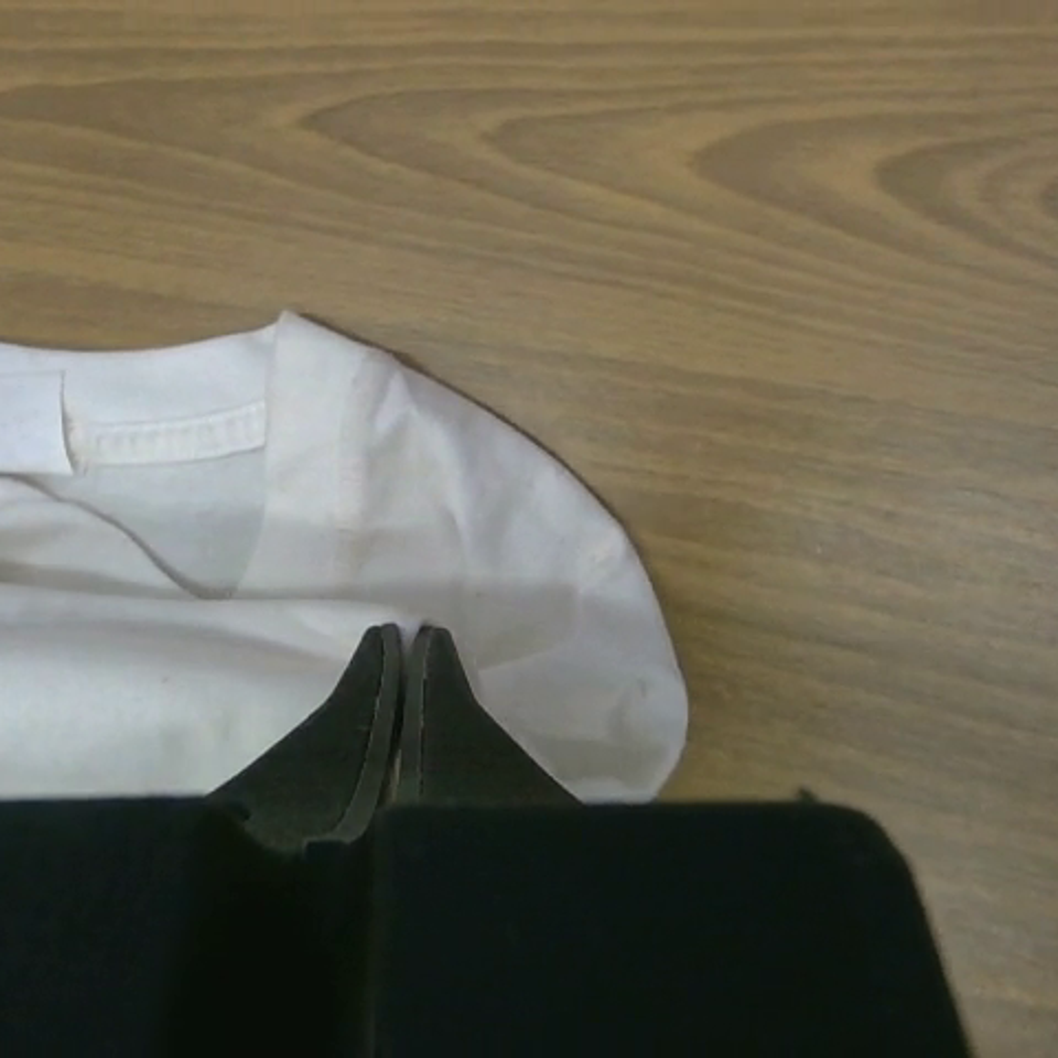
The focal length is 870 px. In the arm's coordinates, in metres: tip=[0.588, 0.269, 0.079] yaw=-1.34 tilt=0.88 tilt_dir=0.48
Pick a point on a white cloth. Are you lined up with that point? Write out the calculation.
White cloth: at (36, 571)
Going straight down, the gripper lands at: (478, 617)
Error right in the image ≈ -0.116 m
Error up in the image ≈ 0.009 m
Image right, in the arm's axes = (cos(yaw), sin(yaw)) = (cos(-1.34), sin(-1.34)) = (0.229, -0.973)
Image up, in the arm's axes = (-sin(yaw), cos(yaw)) = (0.973, 0.229)
Move = error right · image right + error up · image up = -0.116 · (0.229, -0.973) + 0.009 · (0.973, 0.229) = (-0.018, 0.115) m
Target = tip + move = (0.588, 0.269) + (-0.018, 0.115) = (0.570, 0.384) m
Length of the move = √((-0.018)² + 0.115²) = 0.116 m
Lined up (within 0.02 m)? 0.116 ≥ 0.02, so no
